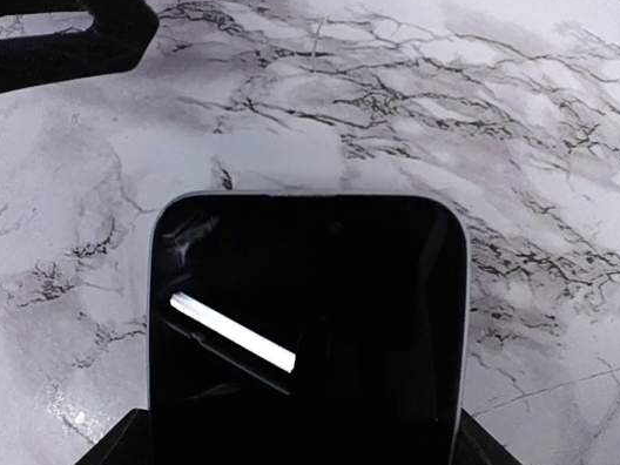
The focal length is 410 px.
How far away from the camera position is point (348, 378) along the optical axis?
8.1 cm

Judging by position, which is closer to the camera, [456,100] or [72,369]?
[72,369]

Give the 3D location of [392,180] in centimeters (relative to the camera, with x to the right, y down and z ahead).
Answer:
(2.7, -1.7, 12.8)

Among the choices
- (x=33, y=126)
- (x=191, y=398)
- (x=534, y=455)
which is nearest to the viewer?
(x=191, y=398)

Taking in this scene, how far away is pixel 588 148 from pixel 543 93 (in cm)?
2.9

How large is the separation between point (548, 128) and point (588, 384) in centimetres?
9.5

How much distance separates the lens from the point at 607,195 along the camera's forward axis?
0.128m

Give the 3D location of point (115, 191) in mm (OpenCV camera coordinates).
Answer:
(-66, -14, 127)

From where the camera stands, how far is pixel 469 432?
0.254 feet

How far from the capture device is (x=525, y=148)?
133mm

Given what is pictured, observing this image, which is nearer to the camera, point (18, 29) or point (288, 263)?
point (288, 263)

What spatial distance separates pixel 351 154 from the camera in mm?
131

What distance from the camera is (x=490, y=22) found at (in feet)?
0.489

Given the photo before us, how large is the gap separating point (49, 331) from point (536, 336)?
16.0 cm

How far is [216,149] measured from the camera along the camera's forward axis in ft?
0.430

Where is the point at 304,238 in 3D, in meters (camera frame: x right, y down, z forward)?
(-0.001, 0.001, 0.086)

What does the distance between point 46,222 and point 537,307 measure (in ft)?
0.562

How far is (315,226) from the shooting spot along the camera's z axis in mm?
86

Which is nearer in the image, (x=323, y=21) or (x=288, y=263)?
(x=288, y=263)

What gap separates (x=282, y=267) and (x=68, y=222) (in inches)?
3.45

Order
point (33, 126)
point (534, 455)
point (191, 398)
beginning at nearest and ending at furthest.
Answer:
point (191, 398)
point (534, 455)
point (33, 126)

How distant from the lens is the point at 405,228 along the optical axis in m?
0.083

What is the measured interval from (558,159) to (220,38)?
0.454ft
